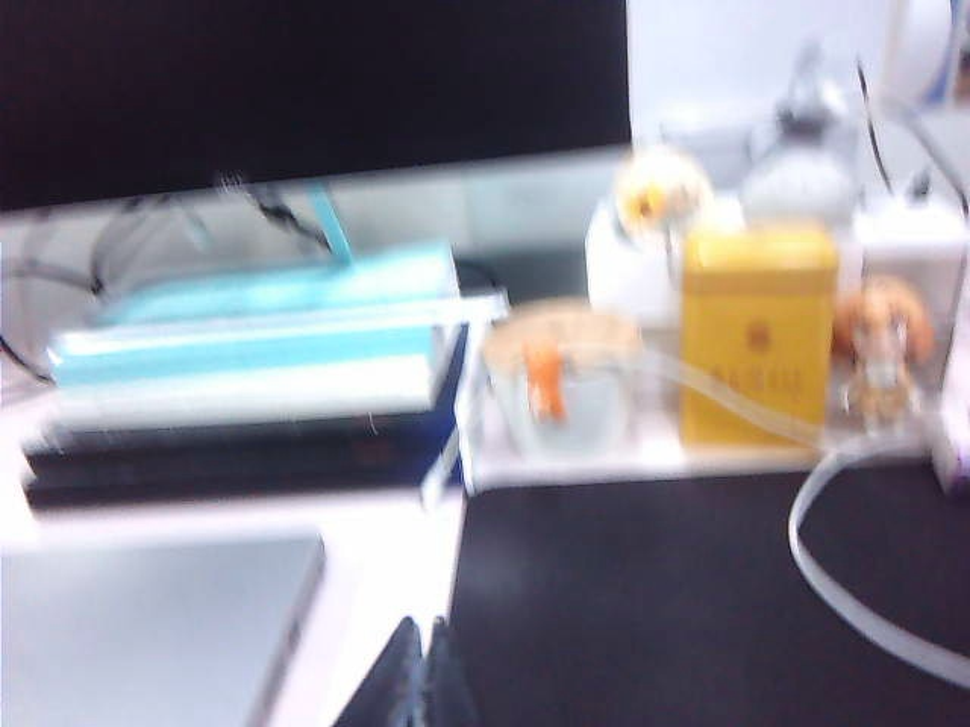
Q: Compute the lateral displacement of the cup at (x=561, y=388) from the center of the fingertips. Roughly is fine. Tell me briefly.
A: Roughly 4 centimeters right for the cup at (x=561, y=388).
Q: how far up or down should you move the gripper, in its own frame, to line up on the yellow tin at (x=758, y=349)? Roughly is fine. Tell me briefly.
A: Go 13 centimeters down.
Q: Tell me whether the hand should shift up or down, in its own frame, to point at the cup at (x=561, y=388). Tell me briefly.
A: It's down.
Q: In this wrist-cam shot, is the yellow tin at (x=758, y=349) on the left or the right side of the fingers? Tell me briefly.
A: Pretty sure it's right.
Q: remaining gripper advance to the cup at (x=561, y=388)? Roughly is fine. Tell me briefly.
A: About 28 centimeters, forward only.
